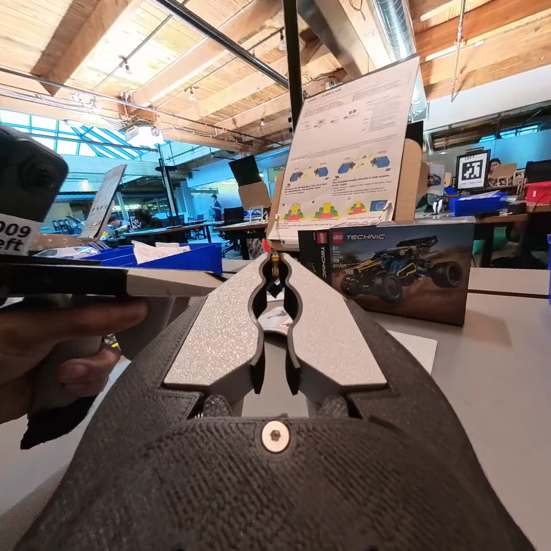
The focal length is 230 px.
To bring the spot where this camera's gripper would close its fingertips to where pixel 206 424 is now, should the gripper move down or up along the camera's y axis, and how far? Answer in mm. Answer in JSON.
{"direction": "down", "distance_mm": 48}

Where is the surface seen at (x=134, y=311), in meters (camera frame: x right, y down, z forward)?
(-0.084, 0.022, 0.137)

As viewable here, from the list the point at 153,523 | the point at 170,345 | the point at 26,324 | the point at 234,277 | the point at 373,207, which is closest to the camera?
the point at 153,523

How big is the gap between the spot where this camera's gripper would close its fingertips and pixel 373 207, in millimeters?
395

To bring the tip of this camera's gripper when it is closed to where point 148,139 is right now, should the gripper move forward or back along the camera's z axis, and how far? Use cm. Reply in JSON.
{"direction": "forward", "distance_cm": 475.2}

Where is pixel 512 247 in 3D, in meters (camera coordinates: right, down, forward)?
(2.049, -0.240, 2.001)

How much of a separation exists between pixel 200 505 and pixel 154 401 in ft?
0.089

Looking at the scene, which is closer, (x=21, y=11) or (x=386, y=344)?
(x=386, y=344)

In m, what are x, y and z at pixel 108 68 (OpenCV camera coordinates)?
(-2.790, -3.460, 3.858)

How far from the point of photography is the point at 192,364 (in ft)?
0.225

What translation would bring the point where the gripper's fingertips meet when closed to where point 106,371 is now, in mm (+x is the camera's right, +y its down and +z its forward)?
(-121, 83, 13)

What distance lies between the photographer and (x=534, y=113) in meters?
4.881

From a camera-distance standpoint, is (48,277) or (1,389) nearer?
(48,277)

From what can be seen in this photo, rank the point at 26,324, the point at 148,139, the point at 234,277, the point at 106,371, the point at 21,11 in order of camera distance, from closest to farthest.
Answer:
the point at 234,277 < the point at 26,324 < the point at 106,371 < the point at 21,11 < the point at 148,139

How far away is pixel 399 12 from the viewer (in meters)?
2.410

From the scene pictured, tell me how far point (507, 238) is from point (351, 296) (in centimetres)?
253.4

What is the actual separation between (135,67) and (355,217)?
5476 mm

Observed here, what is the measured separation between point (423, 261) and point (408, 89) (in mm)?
415

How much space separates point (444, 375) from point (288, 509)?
272 mm

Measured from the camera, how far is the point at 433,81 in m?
4.771

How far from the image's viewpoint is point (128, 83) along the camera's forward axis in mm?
4339

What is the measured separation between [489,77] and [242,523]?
25.013ft

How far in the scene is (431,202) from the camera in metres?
1.730

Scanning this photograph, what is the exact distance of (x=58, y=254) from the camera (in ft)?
2.716

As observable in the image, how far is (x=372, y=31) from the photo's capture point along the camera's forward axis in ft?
9.630

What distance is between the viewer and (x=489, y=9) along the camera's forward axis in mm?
3425

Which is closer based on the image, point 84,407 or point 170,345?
point 170,345
